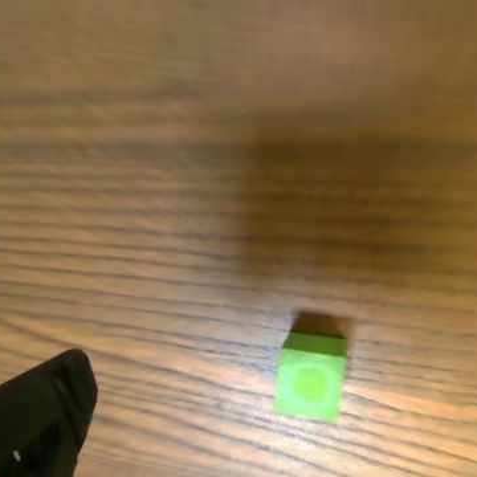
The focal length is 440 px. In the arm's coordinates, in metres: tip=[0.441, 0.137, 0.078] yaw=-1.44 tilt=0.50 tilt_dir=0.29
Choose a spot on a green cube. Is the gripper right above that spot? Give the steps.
Green cube: pixel (312, 375)
Going straight down, the gripper lands at: (324, 311)
Error right in the image ~ -0.003 m
Error up in the image ~ -0.023 m
Image right, in the arm's axes = (cos(yaw), sin(yaw)) = (cos(-1.44), sin(-1.44)) = (0.130, -0.991)
Image up, in the arm's axes = (-sin(yaw), cos(yaw)) = (0.991, 0.130)
Move = error right * image right + error up * image up = -0.003 * (0.130, -0.991) + (-0.023) * (0.991, 0.130) = (-0.023, 0.000) m
New position = tip + move = (0.441, 0.137) + (-0.023, 0.000) = (0.418, 0.137) m
Distance to move = sqrt((-0.023)**2 + 0.000**2) = 0.023 m
Lined up (within 0.02 m)? 0.023 >= 0.02, so no
